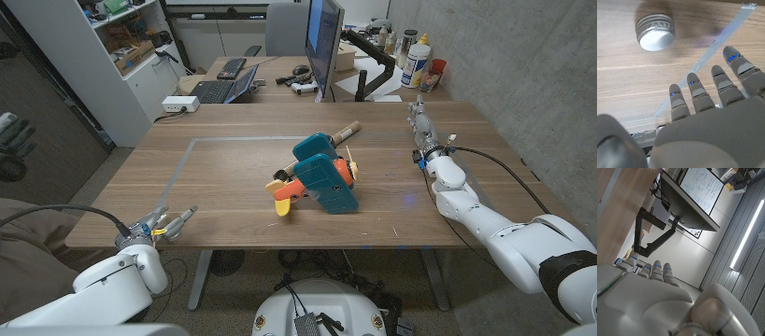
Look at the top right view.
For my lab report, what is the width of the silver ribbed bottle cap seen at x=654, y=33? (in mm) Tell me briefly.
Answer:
The real width of the silver ribbed bottle cap seen at x=654, y=33 is roughly 36 millimeters.
